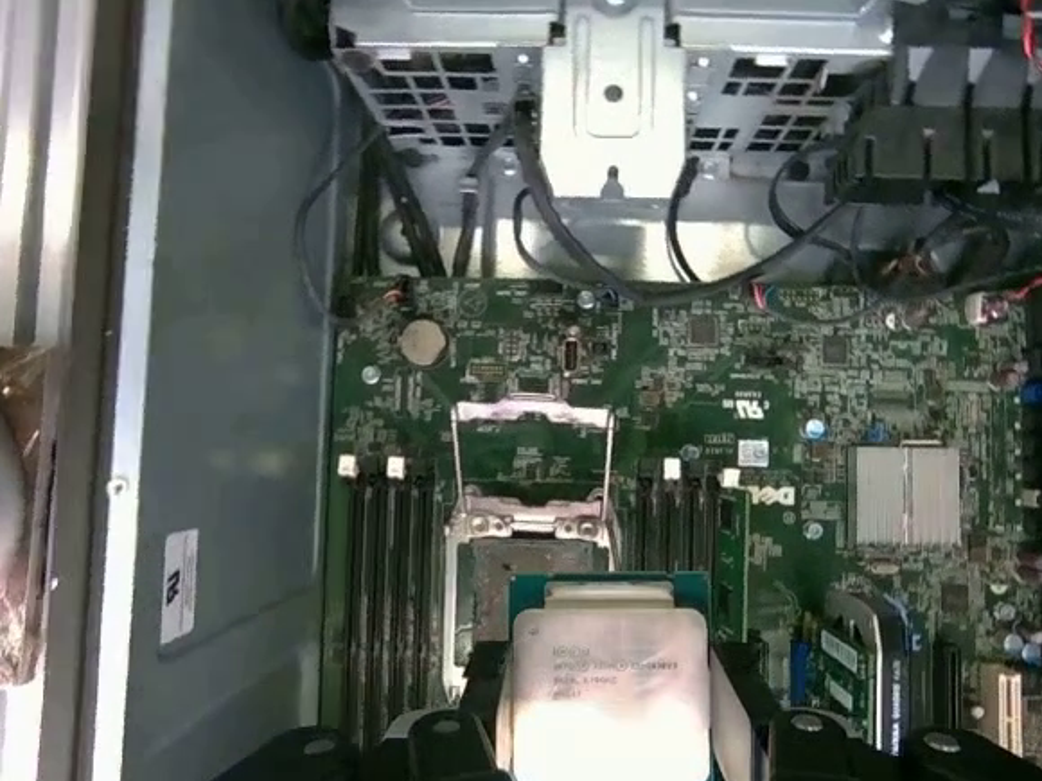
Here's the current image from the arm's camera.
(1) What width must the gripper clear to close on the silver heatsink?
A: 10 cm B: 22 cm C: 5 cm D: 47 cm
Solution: C
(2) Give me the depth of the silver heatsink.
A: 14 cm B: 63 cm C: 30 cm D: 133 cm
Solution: C
